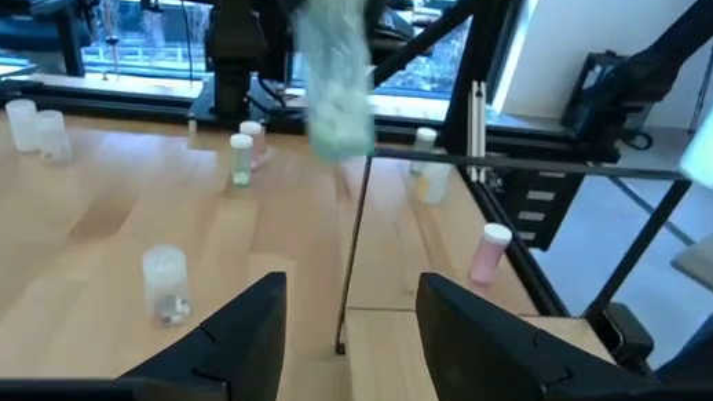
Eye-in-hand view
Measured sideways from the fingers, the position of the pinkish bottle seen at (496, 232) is 16.5 cm to the right.
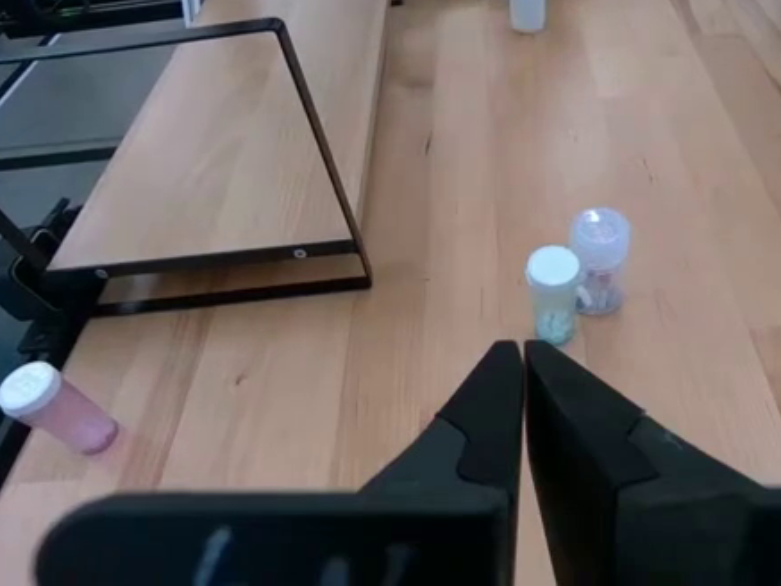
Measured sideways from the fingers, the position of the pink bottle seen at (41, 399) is 22.7 cm to the left.
